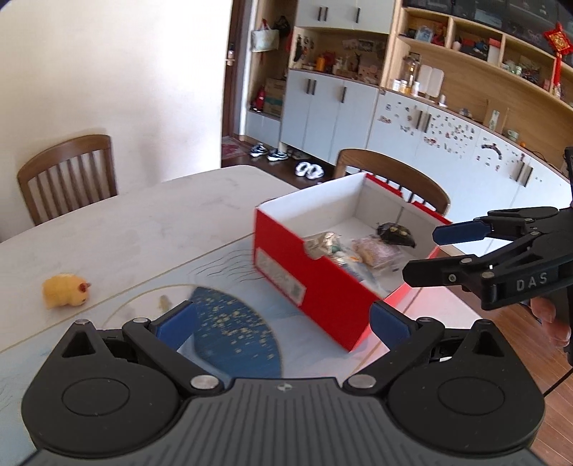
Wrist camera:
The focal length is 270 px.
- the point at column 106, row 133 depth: 91.7cm
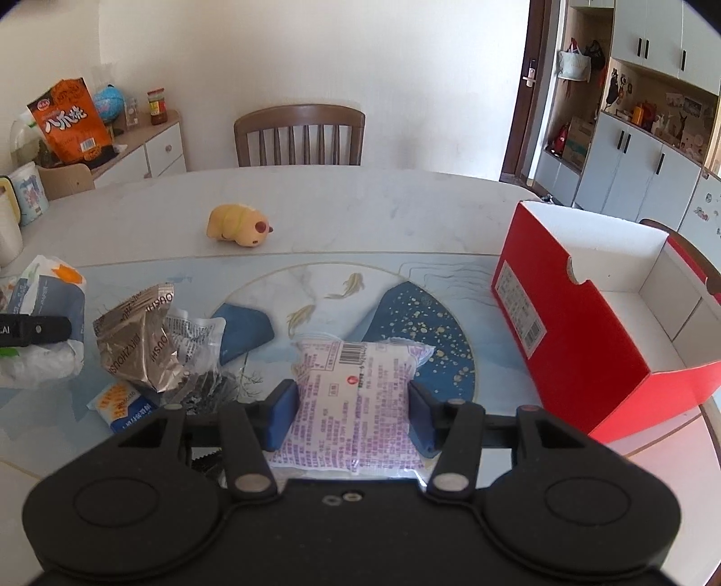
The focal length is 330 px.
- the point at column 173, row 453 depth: 6.3cm
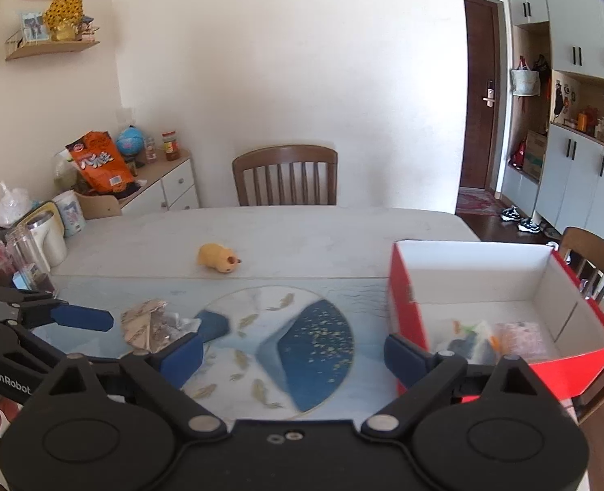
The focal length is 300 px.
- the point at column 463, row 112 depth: 113.2cm
